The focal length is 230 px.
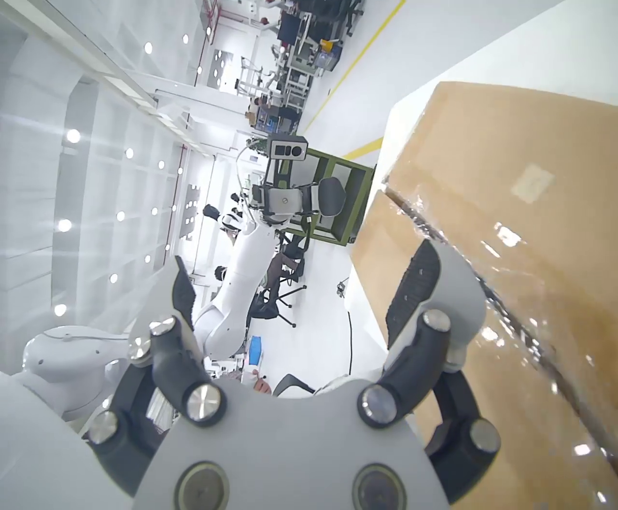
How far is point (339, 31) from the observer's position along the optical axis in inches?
127.88

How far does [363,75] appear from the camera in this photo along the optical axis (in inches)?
94.08

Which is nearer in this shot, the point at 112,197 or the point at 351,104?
the point at 351,104

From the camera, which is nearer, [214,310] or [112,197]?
[214,310]

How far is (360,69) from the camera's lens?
2.500 metres

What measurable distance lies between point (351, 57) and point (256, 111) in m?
2.955

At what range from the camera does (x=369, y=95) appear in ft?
7.046

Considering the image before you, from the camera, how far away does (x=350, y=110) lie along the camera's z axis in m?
2.550

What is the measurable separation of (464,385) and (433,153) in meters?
0.218

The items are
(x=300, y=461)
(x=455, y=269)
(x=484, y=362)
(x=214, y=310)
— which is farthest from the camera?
(x=214, y=310)

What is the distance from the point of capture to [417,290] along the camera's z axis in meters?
0.085

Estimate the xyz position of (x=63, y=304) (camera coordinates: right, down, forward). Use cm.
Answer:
(-436.3, 115.0, 390.7)

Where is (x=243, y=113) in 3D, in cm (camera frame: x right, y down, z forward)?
(-140.9, -309.3, 547.2)

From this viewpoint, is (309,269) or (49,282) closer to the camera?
(309,269)

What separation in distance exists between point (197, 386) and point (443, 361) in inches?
2.81

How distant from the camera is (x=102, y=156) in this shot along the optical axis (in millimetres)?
4420

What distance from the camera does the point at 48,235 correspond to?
3.575m

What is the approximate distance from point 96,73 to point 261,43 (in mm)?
3550

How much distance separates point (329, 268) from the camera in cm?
232.5

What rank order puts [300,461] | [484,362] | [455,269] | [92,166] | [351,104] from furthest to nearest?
1. [92,166]
2. [351,104]
3. [484,362]
4. [455,269]
5. [300,461]

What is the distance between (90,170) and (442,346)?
600.7cm

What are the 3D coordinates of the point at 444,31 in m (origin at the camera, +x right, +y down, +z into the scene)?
(0.890, -1.295, 1.295)

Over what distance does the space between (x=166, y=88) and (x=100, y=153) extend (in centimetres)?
232.0
